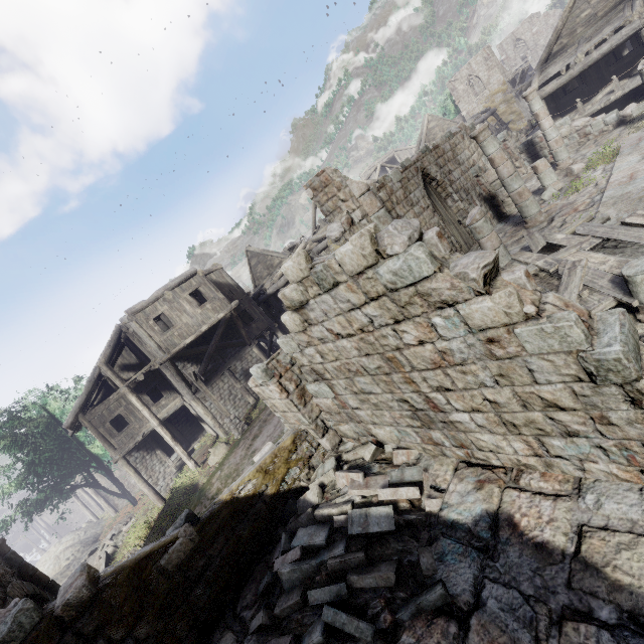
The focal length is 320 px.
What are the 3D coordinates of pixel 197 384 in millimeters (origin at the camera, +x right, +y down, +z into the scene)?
(-6657, 3369, 17250)

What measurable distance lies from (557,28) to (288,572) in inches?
1091

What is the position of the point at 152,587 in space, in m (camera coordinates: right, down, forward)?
(-2.85, 4.46, 5.42)

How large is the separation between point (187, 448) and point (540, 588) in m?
23.6

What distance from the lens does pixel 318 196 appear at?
408 inches

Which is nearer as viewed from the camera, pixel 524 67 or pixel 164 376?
pixel 164 376

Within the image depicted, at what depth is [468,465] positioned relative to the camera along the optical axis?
518 cm

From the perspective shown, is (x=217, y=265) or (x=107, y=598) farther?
(x=217, y=265)

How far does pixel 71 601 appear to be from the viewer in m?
4.80

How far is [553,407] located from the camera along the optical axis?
3.64 metres

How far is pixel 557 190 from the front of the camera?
44.3 feet

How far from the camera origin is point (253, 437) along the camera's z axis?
15.9 metres

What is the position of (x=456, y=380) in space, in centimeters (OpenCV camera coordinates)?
(180, 79, 430)

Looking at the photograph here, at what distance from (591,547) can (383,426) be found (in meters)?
3.30

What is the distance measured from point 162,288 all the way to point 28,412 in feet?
65.2

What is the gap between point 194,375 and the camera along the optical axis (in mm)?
16859

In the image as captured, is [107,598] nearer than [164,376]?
Yes

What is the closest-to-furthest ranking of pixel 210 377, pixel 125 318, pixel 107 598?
1. pixel 107 598
2. pixel 125 318
3. pixel 210 377

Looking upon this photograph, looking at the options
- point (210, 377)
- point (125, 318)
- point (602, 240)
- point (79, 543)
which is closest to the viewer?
point (602, 240)

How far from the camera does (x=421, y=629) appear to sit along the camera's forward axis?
12.5ft

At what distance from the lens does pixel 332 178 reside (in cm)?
965

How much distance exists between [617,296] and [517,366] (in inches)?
144

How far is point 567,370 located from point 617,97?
21.7 meters
